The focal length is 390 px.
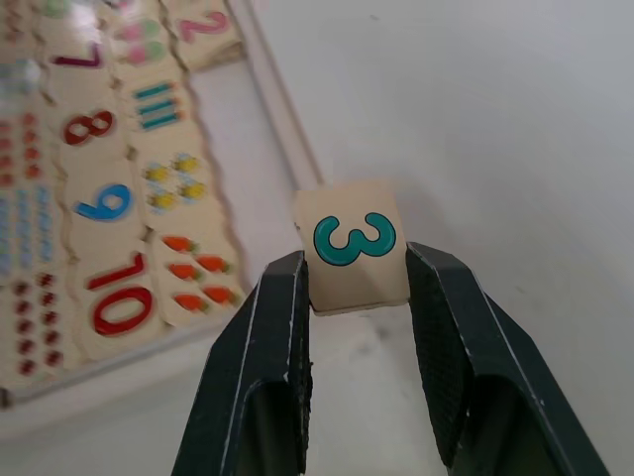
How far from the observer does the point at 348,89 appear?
0.161m

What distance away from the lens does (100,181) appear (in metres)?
0.146

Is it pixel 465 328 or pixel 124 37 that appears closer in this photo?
pixel 465 328

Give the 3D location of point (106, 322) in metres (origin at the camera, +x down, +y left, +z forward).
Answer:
(0.029, 0.070, 0.128)

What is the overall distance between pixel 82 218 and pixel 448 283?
0.131 metres

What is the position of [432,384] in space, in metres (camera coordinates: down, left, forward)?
(0.030, -0.024, 0.079)

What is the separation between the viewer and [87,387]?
0.407ft

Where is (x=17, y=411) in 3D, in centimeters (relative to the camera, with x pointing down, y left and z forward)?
(5.6, 9.6, 12.3)

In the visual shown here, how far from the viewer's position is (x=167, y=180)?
14.6 cm

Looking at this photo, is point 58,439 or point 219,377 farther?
point 58,439

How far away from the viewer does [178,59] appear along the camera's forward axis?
0.545 ft

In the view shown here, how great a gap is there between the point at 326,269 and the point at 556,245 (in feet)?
0.298

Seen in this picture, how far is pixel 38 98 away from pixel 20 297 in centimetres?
8.6

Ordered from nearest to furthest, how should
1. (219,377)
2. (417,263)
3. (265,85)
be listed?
(219,377)
(417,263)
(265,85)

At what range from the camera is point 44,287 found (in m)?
0.133

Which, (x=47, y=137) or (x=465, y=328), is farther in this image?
(x=47, y=137)

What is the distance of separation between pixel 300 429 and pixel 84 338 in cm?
9.6

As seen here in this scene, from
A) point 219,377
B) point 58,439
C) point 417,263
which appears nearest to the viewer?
point 219,377

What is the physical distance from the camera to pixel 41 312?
0.130 meters

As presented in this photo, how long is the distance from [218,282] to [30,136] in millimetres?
102

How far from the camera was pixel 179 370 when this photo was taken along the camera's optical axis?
0.413 feet

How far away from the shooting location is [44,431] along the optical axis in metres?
0.121

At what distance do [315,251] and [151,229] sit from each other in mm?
72
